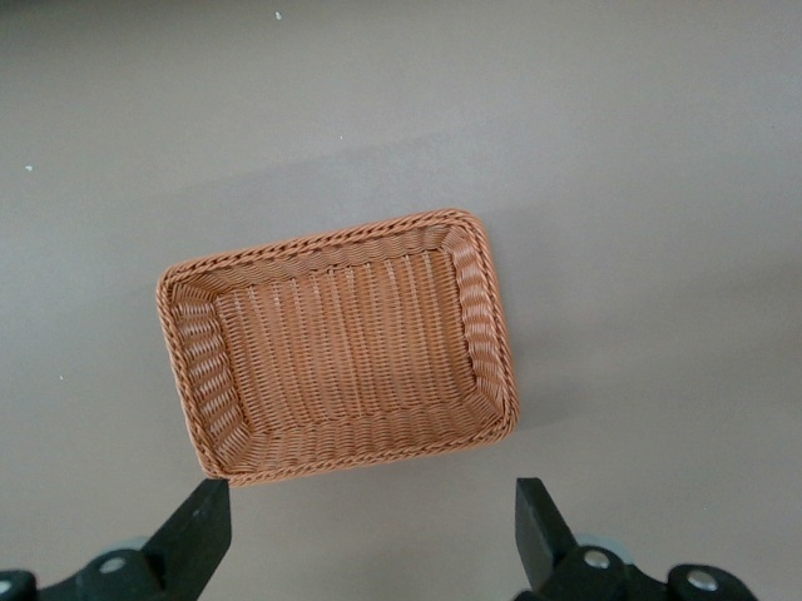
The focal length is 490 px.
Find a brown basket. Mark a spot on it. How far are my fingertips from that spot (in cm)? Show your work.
Where the fingertips would meet: pixel (374, 489), depth ≈ 16.4 cm
Brown basket: pixel (341, 349), depth ≈ 54.9 cm
Forward = object depth − fingertip depth = 54.9 − 16.4 = 38.5 cm
Right of the fingertips ≈ -6.1 cm
Down from the fingertips ≈ -1.3 cm
Total distance = √(forward² + right² + down²) = √(38.5² + (-6.1)² + (-1.3)²) = 39.0 cm
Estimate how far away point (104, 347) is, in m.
0.563
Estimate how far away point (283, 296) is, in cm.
54.4
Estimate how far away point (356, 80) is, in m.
0.524
